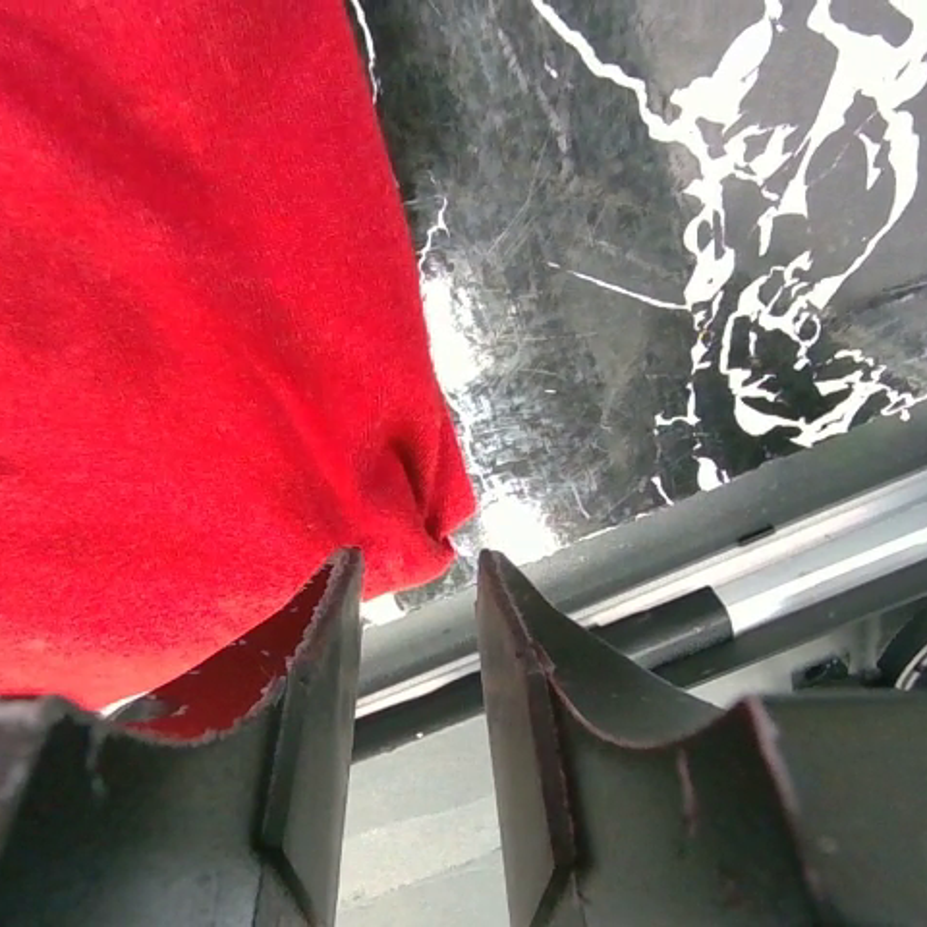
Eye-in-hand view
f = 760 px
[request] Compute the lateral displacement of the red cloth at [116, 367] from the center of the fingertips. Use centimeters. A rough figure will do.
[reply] left by 5
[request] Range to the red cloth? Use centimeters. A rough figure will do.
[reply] 13
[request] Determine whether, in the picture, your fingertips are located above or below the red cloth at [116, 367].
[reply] below
